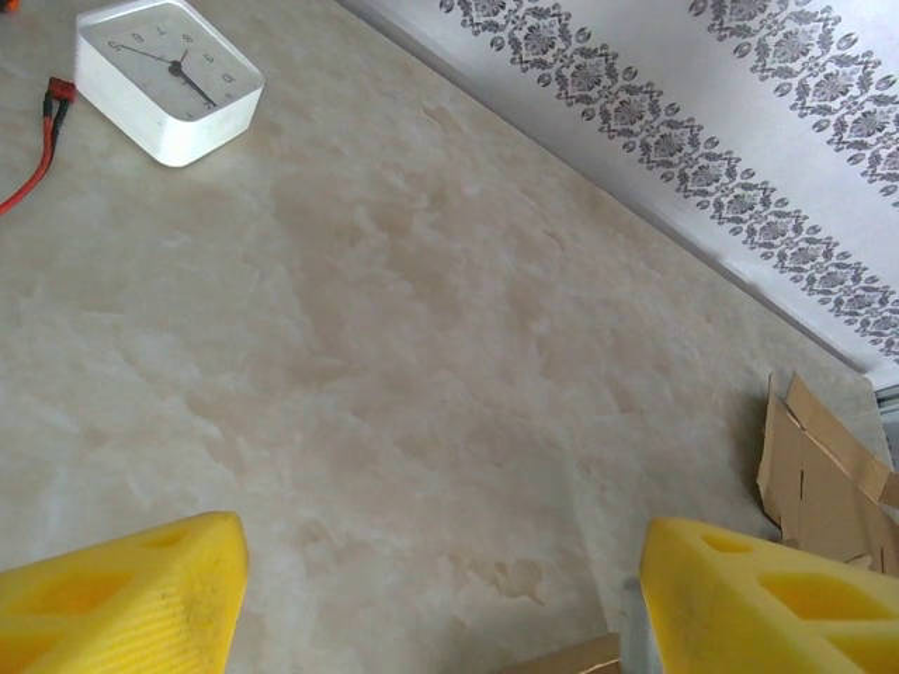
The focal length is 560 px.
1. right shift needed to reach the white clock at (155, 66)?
nope
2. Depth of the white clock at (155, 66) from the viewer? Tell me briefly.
Around 33.4 cm.
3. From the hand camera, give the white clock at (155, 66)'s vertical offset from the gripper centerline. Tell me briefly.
Just 7.6 cm up.
